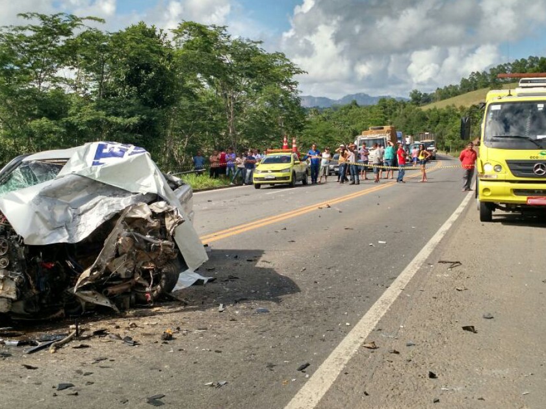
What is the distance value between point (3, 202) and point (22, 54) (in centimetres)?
1958

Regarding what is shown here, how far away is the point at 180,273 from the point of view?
7.41 metres

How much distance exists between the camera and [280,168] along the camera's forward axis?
27111 mm

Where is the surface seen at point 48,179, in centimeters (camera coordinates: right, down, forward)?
(-247, -28, 679)

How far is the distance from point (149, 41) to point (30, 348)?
2458cm

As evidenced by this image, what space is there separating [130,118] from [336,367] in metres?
23.2

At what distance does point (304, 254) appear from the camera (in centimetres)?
923

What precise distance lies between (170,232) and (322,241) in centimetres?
472

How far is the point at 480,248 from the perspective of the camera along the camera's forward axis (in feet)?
31.6

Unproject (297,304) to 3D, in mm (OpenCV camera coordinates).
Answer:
(257, 1047, 6398)

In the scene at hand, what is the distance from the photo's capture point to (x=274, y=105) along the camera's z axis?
137 feet

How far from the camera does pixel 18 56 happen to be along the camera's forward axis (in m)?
23.0

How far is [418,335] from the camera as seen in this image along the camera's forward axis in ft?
17.2

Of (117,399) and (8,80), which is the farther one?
(8,80)

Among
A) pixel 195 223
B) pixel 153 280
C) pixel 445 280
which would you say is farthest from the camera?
pixel 195 223

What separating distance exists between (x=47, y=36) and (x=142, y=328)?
20.9 metres

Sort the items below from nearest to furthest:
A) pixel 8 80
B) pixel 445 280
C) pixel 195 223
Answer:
pixel 445 280 → pixel 195 223 → pixel 8 80

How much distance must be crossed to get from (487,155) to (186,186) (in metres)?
6.53

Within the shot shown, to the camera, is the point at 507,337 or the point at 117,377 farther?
the point at 507,337

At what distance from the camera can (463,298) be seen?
651 centimetres

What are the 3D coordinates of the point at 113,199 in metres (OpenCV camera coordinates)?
(-1.60, -0.05, 6.18)

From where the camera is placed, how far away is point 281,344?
507 cm

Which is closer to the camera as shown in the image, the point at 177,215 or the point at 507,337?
the point at 507,337
